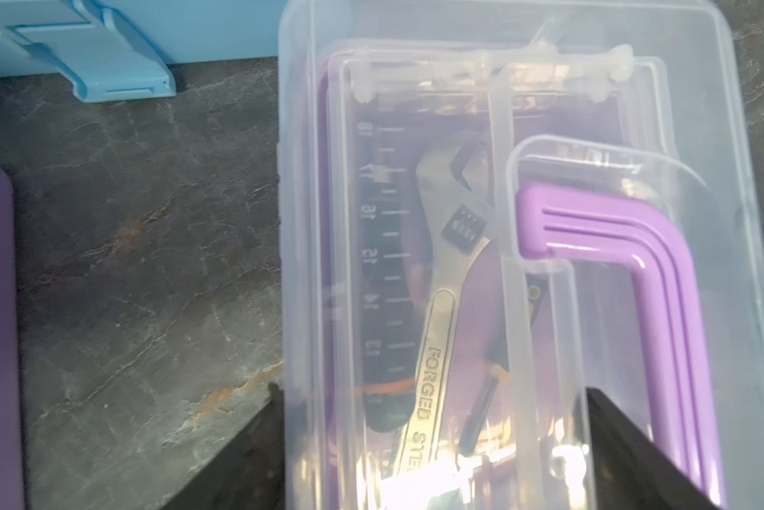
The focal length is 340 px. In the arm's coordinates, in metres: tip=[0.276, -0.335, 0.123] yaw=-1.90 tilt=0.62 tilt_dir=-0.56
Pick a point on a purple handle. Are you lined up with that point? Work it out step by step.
Purple handle: at (663, 277)
Going straight down, the gripper lands at: (400, 335)
Offset right in the image ≈ 0.064 m
Offset up in the image ≈ 0.035 m
Image right, in the arm's axes = (cos(yaw), sin(yaw)) = (cos(-1.90), sin(-1.90)) = (-0.323, -0.946)
Image up, in the arm's axes = (-sin(yaw), cos(yaw)) = (0.946, -0.323)
Move = offset right · image right + offset up · image up = 0.064 · (-0.323, -0.946) + 0.035 · (0.946, -0.323) = (0.012, -0.072) m
Goal = tip + move = (0.276, -0.335) + (0.012, -0.072) = (0.288, -0.407) m
Length of the move = √(0.012² + (-0.072)²) = 0.073 m
Lined up (within 0.02 m)? 0.073 ≥ 0.02, so no
